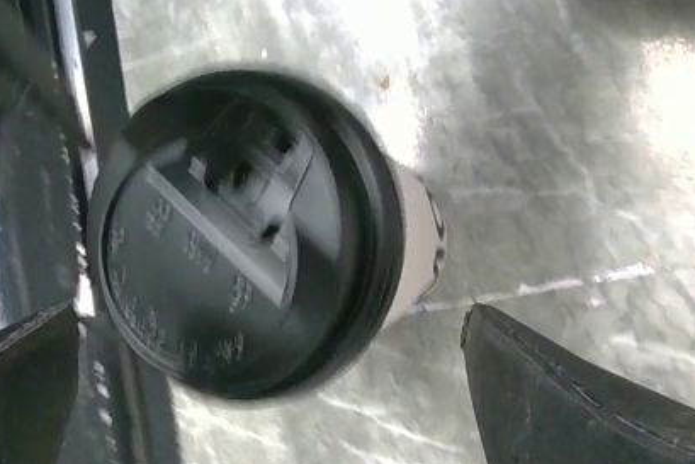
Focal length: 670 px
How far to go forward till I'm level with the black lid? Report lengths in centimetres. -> 2.8 cm
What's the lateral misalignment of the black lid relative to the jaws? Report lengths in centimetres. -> left by 0.7 cm
